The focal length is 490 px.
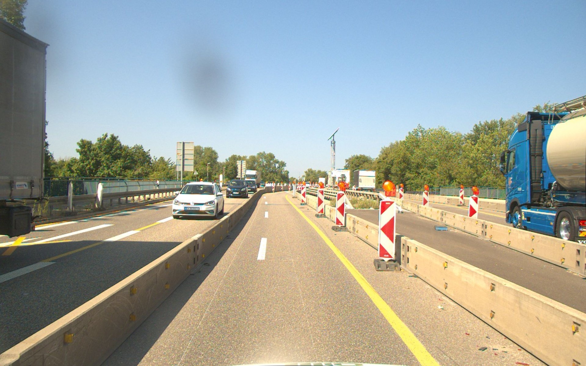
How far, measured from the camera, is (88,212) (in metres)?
20.6

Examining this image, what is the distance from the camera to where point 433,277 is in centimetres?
753

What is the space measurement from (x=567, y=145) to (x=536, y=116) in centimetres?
240

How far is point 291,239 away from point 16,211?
653 centimetres

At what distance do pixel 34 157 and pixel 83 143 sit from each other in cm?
4968

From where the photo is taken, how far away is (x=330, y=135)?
4920 cm

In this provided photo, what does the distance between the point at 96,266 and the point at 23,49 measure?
3.92 meters

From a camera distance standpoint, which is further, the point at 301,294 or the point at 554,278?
the point at 554,278

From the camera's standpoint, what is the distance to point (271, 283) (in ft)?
24.4

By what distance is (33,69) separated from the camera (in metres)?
9.16

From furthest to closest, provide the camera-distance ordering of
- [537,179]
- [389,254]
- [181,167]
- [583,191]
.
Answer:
[181,167] → [537,179] → [583,191] → [389,254]

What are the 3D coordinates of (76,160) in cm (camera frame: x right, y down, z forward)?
(-2536, -210, 5642)

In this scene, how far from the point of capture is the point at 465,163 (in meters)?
67.0

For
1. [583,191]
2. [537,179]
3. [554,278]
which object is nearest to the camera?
[554,278]

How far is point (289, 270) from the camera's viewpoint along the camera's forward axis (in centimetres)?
856

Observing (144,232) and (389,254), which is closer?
(389,254)

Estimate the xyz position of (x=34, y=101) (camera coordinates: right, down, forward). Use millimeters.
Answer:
(-4938, -1413, 9248)

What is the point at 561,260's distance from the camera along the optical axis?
32.4ft

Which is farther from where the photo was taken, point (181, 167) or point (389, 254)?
point (181, 167)

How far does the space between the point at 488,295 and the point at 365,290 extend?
6.09 feet

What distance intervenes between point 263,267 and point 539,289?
5.07m

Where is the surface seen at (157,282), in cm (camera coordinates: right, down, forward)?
(-166, 115, 582)

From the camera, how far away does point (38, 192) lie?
9.45 m
